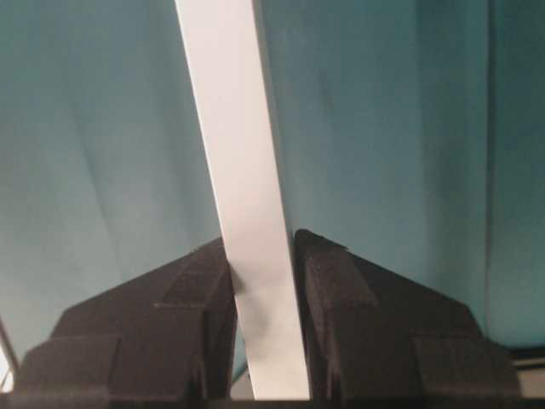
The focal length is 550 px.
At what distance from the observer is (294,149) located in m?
0.451

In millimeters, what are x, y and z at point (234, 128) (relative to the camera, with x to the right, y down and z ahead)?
(-7, -18, 115)

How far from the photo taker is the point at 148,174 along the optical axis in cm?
46.4

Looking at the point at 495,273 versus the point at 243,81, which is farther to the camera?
the point at 495,273

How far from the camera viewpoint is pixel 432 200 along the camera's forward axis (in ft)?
1.501

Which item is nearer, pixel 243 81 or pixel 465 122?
pixel 243 81

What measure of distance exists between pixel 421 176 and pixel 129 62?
24.8 centimetres

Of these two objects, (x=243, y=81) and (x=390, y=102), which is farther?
(x=390, y=102)

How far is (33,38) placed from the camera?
0.419 meters

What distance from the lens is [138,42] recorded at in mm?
420

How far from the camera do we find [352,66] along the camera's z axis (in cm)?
42.3

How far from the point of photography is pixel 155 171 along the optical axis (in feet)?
1.518

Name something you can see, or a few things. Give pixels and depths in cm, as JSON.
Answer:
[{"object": "board", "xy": [230, 129], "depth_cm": 11.6}]

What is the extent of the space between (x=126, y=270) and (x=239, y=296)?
1.294 ft

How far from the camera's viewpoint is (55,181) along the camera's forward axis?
18.43 inches

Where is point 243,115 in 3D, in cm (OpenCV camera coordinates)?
(-0.5, -2.0, 11.4)

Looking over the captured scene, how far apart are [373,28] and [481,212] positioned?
0.175m

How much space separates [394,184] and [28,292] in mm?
347
